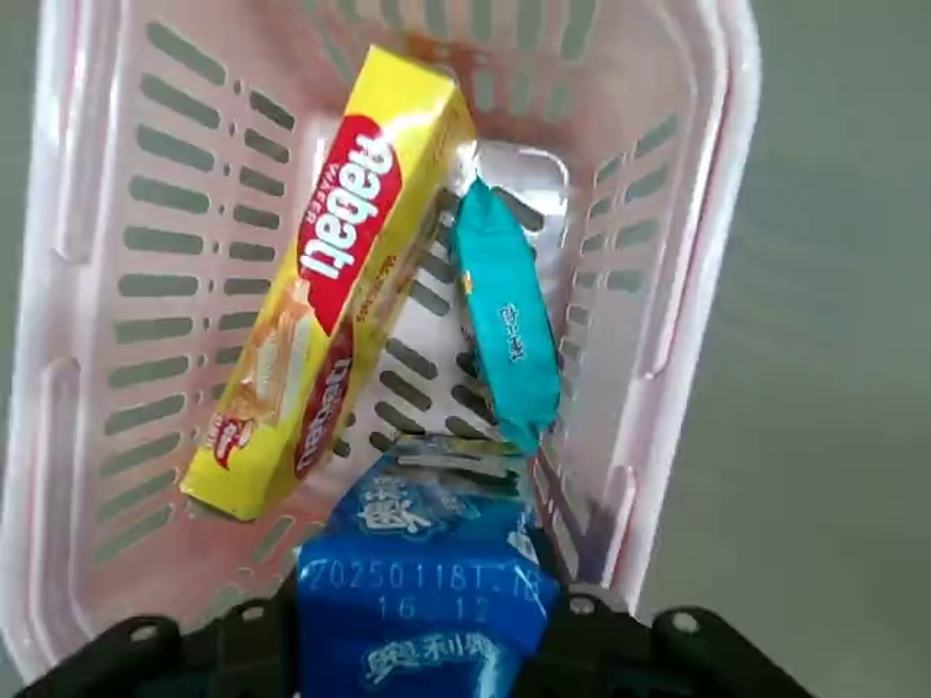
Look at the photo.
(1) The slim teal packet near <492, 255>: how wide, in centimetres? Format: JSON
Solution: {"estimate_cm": 4}
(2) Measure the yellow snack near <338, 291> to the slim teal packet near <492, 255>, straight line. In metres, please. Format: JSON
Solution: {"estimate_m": 0.08}
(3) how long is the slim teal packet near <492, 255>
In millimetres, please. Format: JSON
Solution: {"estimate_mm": 132}
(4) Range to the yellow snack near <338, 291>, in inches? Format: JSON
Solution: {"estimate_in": 9}
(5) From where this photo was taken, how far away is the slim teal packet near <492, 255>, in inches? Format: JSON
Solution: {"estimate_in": 10}
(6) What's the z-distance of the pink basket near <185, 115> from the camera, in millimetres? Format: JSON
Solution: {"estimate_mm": 205}
